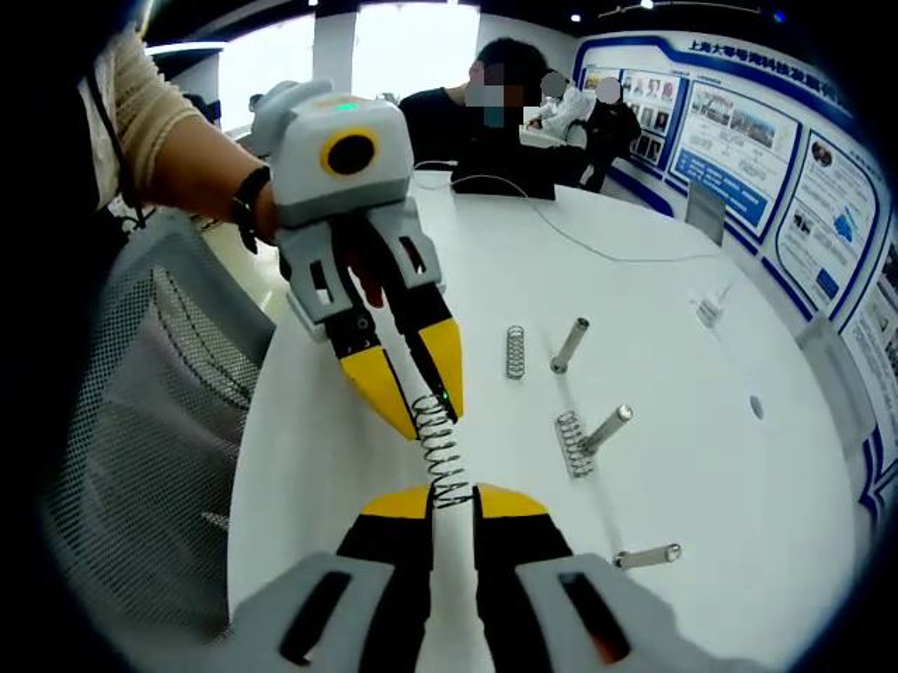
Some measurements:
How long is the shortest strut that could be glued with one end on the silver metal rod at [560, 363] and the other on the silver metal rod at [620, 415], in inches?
3
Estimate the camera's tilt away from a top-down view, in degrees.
43
